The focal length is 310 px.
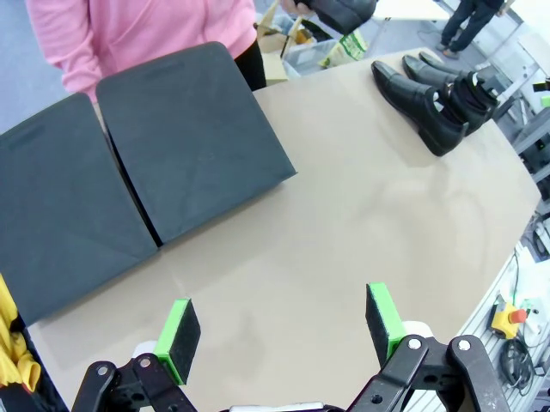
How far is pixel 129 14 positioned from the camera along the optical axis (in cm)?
39.7

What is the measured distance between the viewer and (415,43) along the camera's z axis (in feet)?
8.352

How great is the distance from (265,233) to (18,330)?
0.725 m

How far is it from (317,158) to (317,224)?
0.126 metres

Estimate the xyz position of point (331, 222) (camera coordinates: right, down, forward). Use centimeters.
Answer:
(9.1, 2.0, 50.6)

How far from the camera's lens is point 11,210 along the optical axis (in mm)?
296

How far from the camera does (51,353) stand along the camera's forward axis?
12.78 inches

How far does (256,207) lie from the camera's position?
48.6cm

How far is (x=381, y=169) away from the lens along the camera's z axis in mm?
576

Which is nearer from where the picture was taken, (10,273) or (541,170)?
(10,273)

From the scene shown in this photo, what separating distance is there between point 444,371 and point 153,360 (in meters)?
0.097

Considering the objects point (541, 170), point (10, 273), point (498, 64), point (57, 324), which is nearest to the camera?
point (10, 273)

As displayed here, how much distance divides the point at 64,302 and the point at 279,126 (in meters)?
0.450

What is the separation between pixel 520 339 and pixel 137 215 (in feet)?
3.214

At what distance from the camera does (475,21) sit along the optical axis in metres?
2.061

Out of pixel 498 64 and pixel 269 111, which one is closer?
pixel 269 111

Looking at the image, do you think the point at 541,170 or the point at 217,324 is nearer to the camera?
the point at 217,324

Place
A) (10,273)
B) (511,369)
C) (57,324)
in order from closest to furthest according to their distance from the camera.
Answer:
1. (10,273)
2. (57,324)
3. (511,369)

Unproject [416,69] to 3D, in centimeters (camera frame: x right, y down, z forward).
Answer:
(36.7, -36.9, 70.3)

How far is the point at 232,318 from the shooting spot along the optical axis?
1.356ft

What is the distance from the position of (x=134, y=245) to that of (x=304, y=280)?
248 millimetres

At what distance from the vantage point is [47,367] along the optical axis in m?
0.315

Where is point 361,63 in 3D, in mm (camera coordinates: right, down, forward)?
(211, -365, 694)
